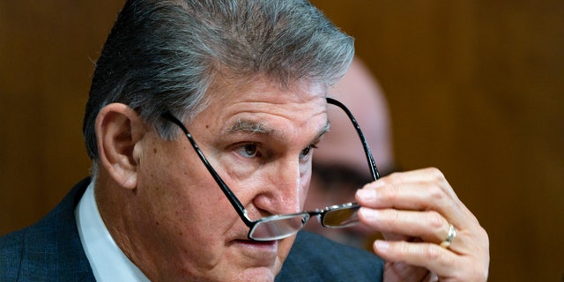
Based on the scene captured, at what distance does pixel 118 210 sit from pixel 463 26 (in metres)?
3.97

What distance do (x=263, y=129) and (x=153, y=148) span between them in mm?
284

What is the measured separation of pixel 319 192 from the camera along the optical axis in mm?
6742

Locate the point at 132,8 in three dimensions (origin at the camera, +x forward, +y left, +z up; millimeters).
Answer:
(4320, 364, 324)

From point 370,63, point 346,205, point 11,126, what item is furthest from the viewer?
point 370,63

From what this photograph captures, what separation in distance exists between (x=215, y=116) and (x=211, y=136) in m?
0.05

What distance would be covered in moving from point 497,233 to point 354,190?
72.1 inches

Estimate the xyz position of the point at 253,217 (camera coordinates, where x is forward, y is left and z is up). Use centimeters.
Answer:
(406, 7, -17)

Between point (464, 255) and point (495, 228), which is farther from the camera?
point (495, 228)

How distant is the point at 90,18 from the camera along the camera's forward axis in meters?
7.08

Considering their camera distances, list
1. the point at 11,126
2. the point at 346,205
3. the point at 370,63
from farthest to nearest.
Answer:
1. the point at 370,63
2. the point at 11,126
3. the point at 346,205

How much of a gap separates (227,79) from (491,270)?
4.60m

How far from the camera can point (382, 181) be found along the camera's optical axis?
3.93m

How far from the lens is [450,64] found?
8125 mm

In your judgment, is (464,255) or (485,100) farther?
(485,100)

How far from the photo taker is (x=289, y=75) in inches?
162

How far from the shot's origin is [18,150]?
22.7 feet

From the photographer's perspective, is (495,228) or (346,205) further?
(495,228)

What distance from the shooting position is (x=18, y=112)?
6891mm

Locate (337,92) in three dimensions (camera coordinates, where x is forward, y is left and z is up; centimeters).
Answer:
(481, -15, 13)

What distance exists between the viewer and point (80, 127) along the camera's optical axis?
7.05 m

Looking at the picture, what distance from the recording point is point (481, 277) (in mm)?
4293

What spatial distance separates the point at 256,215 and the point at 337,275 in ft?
3.90
